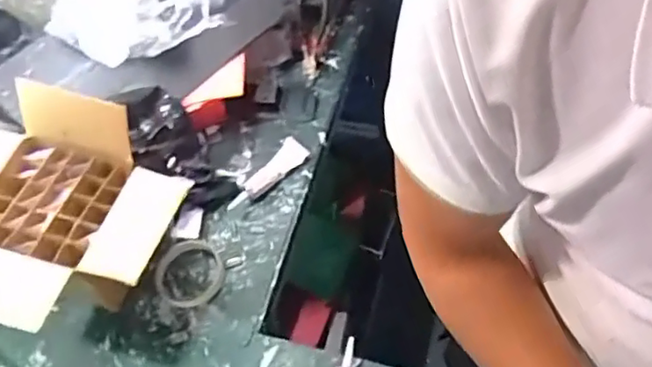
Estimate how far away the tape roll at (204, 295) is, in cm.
80.3
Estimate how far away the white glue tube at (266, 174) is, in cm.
86.5
